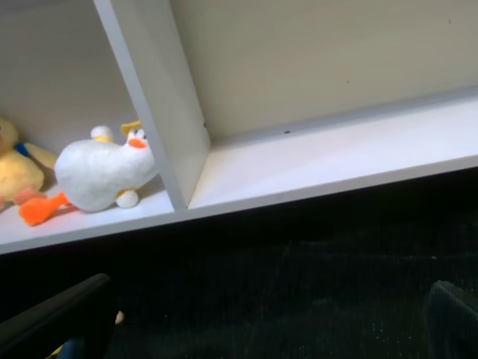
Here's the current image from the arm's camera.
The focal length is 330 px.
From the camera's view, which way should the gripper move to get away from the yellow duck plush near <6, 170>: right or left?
Right.
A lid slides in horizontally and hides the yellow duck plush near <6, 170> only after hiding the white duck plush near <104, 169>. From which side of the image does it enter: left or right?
Right.
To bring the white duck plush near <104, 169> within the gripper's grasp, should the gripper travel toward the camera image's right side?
No.
